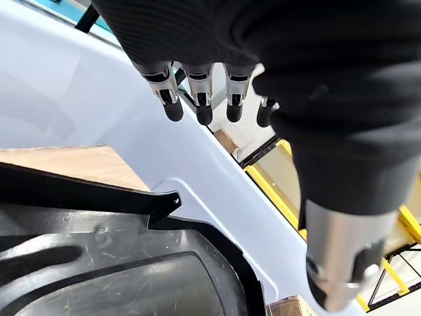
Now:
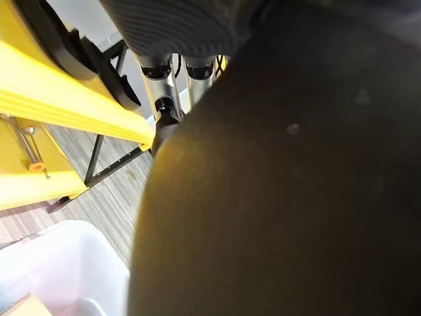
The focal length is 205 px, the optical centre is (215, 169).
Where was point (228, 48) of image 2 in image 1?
on the gripper
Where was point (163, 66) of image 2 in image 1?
on the gripper
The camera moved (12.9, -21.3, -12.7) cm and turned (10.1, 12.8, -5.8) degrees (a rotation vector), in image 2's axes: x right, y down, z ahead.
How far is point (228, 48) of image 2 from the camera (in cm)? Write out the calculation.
Same point in image 1: it moves with the camera, so can't triangulate
Estimated depth ≈ 7.3 cm
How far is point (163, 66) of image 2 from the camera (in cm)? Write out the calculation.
Same point in image 1: it moves with the camera, so can't triangulate
Estimated depth ≈ 10.3 cm
